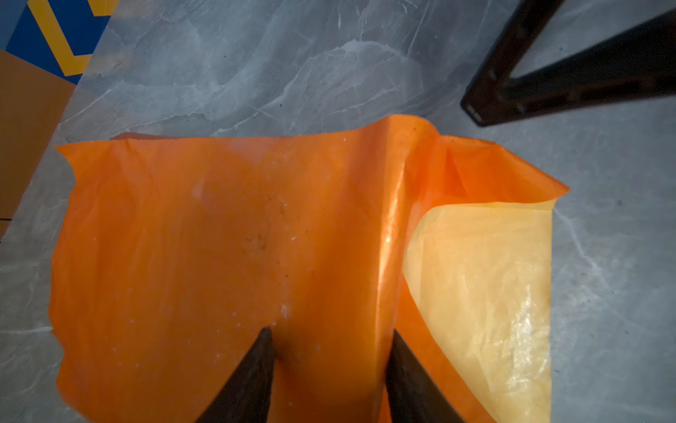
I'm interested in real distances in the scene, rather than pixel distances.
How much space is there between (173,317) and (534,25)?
6.71 inches

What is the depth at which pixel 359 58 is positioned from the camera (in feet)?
0.59

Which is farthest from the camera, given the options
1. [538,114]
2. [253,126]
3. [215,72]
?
[215,72]

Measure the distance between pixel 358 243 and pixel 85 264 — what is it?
151 millimetres

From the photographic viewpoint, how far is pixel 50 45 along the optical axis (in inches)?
11.49

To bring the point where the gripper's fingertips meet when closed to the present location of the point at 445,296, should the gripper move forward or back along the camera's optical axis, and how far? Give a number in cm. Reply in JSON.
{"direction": "forward", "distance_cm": 4.7}

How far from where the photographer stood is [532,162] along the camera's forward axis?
138mm

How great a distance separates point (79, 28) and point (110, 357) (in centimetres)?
40.0

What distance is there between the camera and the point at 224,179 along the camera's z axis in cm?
11.0

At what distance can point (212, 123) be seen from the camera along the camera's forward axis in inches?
8.71

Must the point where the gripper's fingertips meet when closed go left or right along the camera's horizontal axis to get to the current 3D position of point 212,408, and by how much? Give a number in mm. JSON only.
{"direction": "left", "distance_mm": 29}

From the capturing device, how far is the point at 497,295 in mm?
135

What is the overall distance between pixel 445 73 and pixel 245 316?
180 mm

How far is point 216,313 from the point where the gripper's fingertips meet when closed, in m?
0.05

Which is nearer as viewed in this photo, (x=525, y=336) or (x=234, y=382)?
(x=234, y=382)

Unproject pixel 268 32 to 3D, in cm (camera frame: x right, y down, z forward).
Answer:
(-5.5, -14.8, 21.4)

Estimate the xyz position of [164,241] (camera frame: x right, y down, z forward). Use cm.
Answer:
(-7.9, 1.5, 11.4)

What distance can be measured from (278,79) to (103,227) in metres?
0.16

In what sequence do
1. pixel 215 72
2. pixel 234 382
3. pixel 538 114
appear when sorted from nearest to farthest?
pixel 234 382
pixel 538 114
pixel 215 72

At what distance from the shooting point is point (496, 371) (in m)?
0.13

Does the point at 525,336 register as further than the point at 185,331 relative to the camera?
Yes

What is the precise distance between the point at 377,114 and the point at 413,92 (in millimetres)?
27

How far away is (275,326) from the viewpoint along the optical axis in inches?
3.70

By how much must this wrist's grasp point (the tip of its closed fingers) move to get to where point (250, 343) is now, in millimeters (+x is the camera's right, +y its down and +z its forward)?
(-31, 0, 2)

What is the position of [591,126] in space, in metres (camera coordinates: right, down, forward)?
(0.145, -0.042, 0.131)

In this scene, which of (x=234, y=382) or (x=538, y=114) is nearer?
(x=234, y=382)

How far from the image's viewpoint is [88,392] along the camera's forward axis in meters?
0.12
